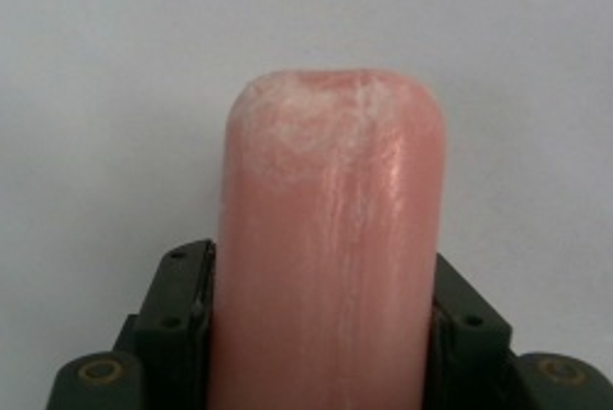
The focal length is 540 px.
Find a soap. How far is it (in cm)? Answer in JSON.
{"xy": [334, 146], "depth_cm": 6.8}
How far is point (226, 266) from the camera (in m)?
0.075
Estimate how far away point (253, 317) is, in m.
0.073
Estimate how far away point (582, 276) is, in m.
0.118
